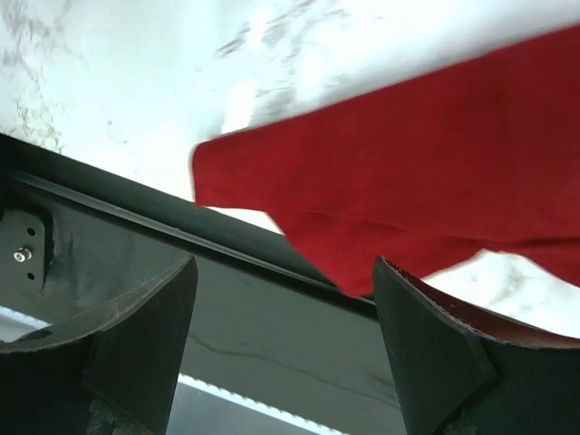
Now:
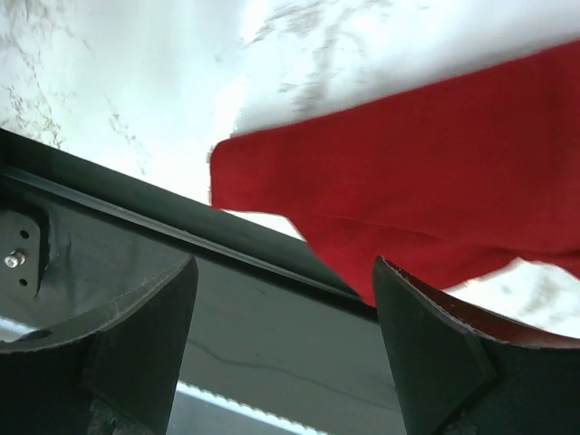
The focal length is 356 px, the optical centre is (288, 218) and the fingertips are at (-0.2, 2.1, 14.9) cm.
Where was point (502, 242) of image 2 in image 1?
[464, 233]
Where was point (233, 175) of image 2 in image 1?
[213, 174]
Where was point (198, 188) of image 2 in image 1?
[181, 186]
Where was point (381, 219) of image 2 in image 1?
[352, 213]
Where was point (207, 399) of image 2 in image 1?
[200, 387]
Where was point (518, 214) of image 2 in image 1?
[477, 206]
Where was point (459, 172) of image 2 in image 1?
[420, 167]
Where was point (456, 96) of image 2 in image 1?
[413, 96]
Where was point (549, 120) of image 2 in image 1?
[497, 117]
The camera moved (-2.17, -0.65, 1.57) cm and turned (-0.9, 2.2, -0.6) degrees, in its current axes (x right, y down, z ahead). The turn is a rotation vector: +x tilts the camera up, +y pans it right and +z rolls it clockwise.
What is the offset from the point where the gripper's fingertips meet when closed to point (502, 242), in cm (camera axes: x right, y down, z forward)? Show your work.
Same point in image 1: (464, 233)
Lens distortion: small
Without the rotation = (464, 233) rotated by (0.9, -2.2, 0.6) degrees = (447, 229)
Shift in x = 447 - 502 = -55 px
Pixels from centre = 447 - 288 = 159 px
Depth = (focal length × move right - pixels from centre × move ahead) / shift = (356 × (-2.17) - 159 × 1.57) / (-55) = (-772.52 - 249.63) / (-55) = -1022.15 / (-55) = 18.6 cm
Right of the camera ≈ 11.4 cm
Down from the camera ≈ 1.3 cm
From the fingertips = (right, down, depth) - fingertips = (11.4, 1.3, 18.6) - (-0.2, 2.1, 14.9) = (11.6, -0.8, 3.7) cm
Would the fingertips close on that exact spot? no
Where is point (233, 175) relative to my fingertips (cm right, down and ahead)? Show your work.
Same point in image 1: (213, 174)
Lens distortion: small
Without the rotation = (213, 174) rotated by (0.9, -2.2, 0.6) degrees = (199, 167)
Shift in x = 199 - 233 = -34 px
Pixels from centre = 199 - 288 = -89 px
Depth = (focal length × move right - pixels from centre × move ahead) / shift = (356 × (-2.17) - (-89) × 1.57) / (-34) = (-772.52 - (-139.73)) / (-34) = -632.79 / (-34) = 18.6 cm
Right of the camera = (x - centre x) × depth / focal length = (233 - 288) × 18.6 / 356 = -2.9 cm
Down from the camera = (y - centre y) × depth / focal length = (175 - 218) × 18.6 / 356 = -2.2 cm
From the fingertips = (right, down, depth) - fingertips = (-2.9, -2.2, 18.6) - (-0.2, 2.1, 14.9) = (-2.7, -4.3, 3.7) cm
Would the fingertips close on that exact spot? no
